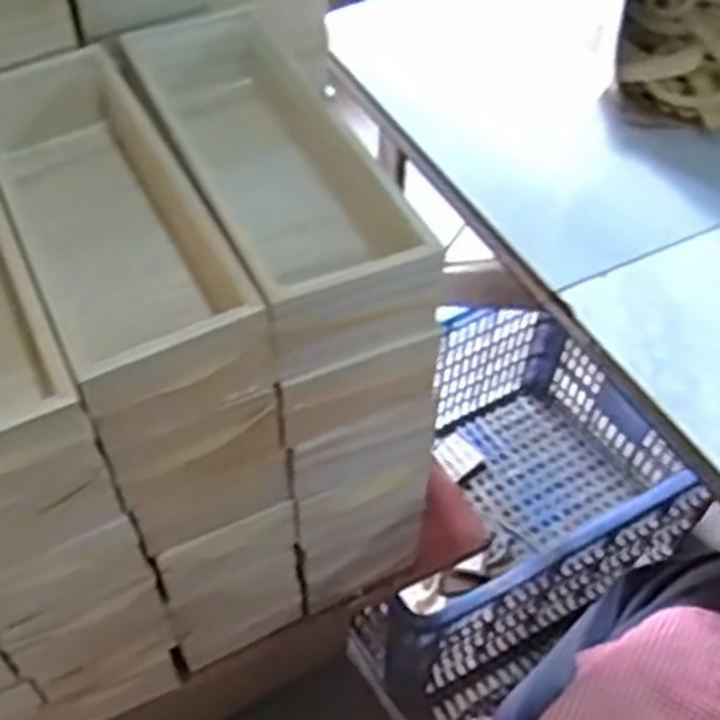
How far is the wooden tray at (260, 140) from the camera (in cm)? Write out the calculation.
Endpoints: (192, 20), (370, 297)
Physical size ≈ 21.1 cm
Apparent size = √((370 - 192)² + (297 - 20)²) = 329 px
Focal length ≈ 890 px
Depth = focal length × physical size / apparent size = 890 × 21.1 / 329 = 57.1 cm
